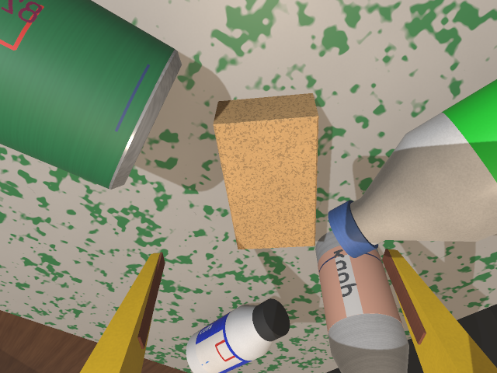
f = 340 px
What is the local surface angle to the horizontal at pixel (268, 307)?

~89°.

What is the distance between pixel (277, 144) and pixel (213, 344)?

~8.0 in.

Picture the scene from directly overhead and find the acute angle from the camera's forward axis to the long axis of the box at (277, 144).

~8°.

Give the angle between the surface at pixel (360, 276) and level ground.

~90°.

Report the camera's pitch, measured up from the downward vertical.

~40°.

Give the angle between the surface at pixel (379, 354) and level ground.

~69°.

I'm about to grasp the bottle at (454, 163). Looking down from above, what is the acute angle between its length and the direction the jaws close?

~41°.

